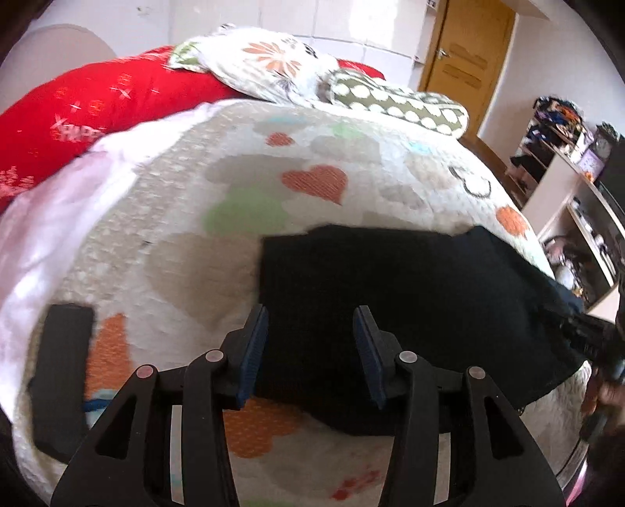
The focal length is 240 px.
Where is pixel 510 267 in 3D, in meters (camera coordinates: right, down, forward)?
(0.268, 0.017, 0.238)

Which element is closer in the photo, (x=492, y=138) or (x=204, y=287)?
(x=204, y=287)

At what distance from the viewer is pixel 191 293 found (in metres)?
0.191

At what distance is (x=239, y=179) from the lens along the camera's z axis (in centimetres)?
30.1

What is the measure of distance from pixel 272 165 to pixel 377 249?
0.206 meters

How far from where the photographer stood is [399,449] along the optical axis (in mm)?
41

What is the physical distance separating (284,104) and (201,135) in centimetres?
25.4

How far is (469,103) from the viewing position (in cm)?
198.0

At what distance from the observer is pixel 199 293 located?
19.2 centimetres

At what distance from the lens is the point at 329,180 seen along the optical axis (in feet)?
1.044

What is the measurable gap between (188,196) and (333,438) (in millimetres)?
299

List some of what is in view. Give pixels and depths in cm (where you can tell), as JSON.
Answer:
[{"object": "flat black slab", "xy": [63, 374]}, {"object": "door", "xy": [465, 59]}, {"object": "heart-patterned quilt", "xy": [242, 164], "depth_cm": 32.4}]

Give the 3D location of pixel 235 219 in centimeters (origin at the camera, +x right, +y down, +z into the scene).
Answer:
(-8.1, -3.9, 25.3)

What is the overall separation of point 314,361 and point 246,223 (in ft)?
0.535

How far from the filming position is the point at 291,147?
0.367 metres

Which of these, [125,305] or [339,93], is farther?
[339,93]

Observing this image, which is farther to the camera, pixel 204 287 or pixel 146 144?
pixel 146 144

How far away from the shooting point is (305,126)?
411 mm
